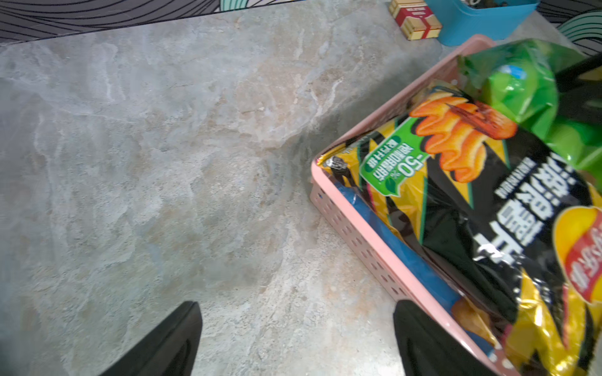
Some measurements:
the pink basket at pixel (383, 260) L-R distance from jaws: Right: 0.070 meters.
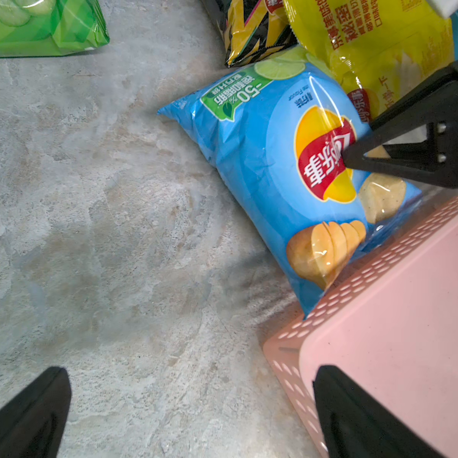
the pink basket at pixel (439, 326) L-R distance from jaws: Right: 0.243 meters.
